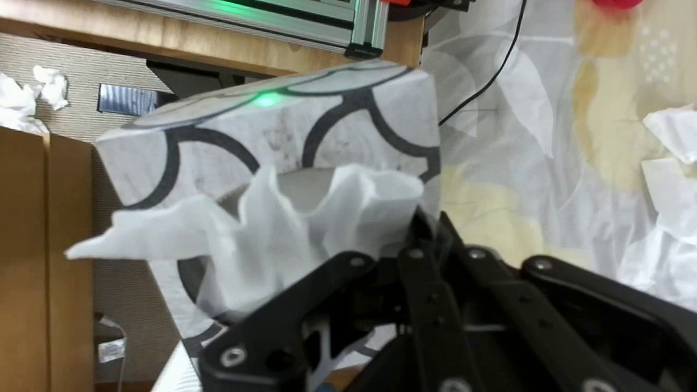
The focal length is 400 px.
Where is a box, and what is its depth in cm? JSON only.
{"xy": [47, 341], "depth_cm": 85.7}
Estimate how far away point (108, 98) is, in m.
1.054
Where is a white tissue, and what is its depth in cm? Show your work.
Pixel: (671, 123)
Edge pixels: (668, 109), (677, 157)
Apparent span = √((677 - 668)² + (157 - 109)²) = 49 px
Actual span ≈ 8.0 cm
Distance from the camera = focal length · actual span / apparent span = 400 · 8.0 / 49 = 65.3 cm
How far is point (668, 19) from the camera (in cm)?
67.0
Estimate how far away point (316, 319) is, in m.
0.099
